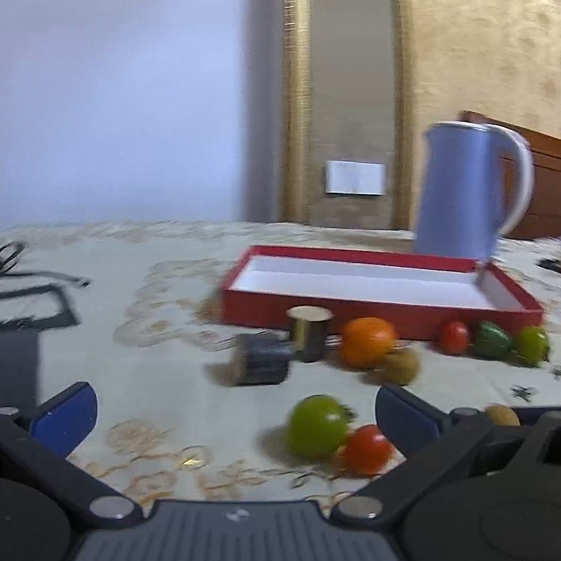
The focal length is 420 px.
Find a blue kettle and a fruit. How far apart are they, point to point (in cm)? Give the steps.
Blue kettle: pixel (462, 214), depth: about 58.5 cm
Fruit: pixel (367, 340), depth: about 29.9 cm
Offset across the image: about 29.3 cm
Depth offset = 58.5 - 29.9 = 28.6 cm
Total distance = sqrt(offset across the image^2 + depth offset^2) = sqrt(29.3^2 + 28.6^2) = 40.9 cm
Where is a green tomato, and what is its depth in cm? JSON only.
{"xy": [531, 345], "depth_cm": 28.8}
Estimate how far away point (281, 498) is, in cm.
18.3
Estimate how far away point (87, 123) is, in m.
1.034
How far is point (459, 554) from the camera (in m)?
0.043
